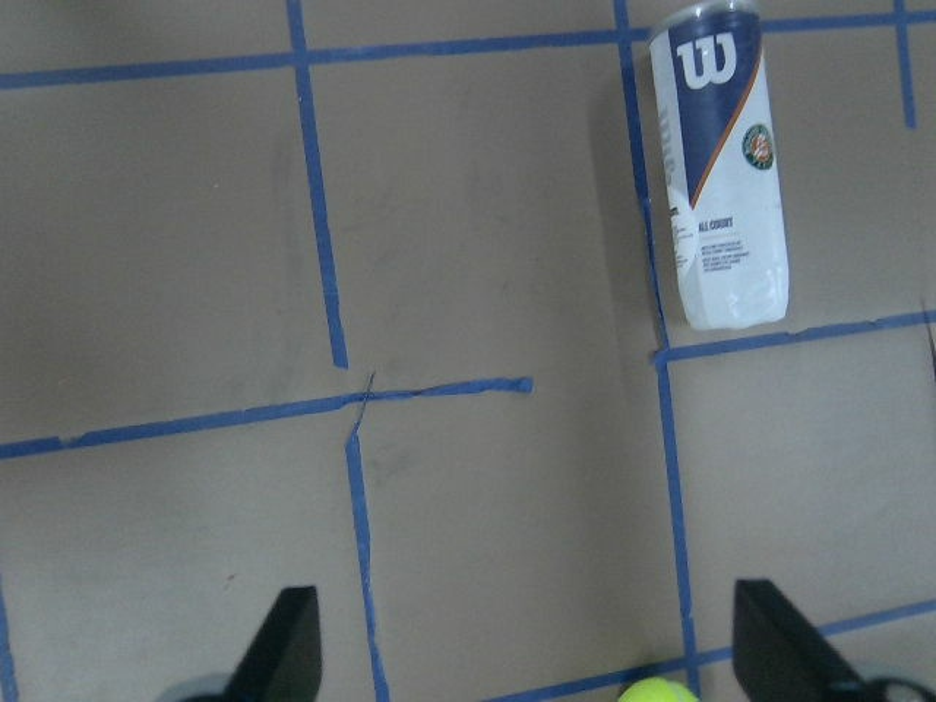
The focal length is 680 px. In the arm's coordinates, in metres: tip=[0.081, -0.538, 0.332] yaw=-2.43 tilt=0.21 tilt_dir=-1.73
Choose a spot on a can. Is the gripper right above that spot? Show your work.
Can: at (707, 50)
Spot straight below the gripper: (420, 448)
Offset right in the picture ≈ 0.186 m
Offset up in the picture ≈ 0.258 m
Picture right, in the arm's axes = (cos(yaw), sin(yaw)) = (cos(-2.43), sin(-2.43)) = (-0.757, -0.653)
Picture up, in the arm's axes = (-sin(yaw), cos(yaw)) = (0.653, -0.757)
Move = offset right * picture right + offset up * picture up = 0.186 * (-0.757, -0.653) + 0.258 * (0.653, -0.757) = (0.028, -0.317) m
New position = tip + move = (0.081, -0.538) + (0.028, -0.317) = (0.109, -0.855) m
Length of the move = sqrt(0.028^2 + (-0.317)^2) = 0.318 m
Lined up (within 0.02 m)? 0.318 >= 0.02, so no
